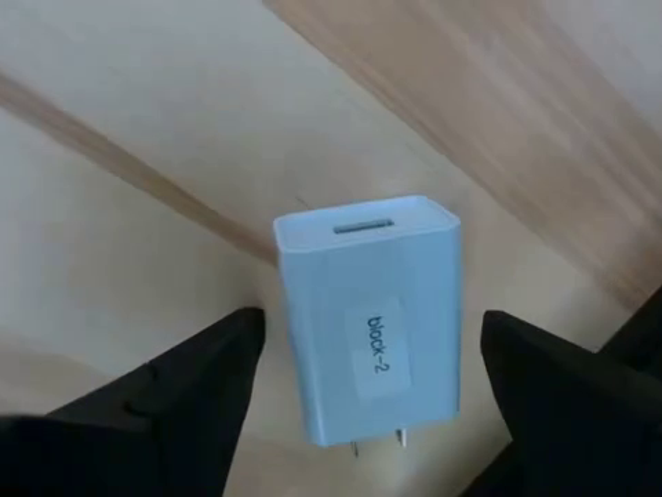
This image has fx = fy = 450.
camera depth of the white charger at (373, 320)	84 mm
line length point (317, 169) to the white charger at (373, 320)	32 mm
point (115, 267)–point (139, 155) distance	24 mm
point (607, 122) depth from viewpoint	100 mm
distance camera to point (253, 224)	93 mm
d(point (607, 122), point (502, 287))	44 mm
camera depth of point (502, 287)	113 mm
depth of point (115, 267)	91 mm
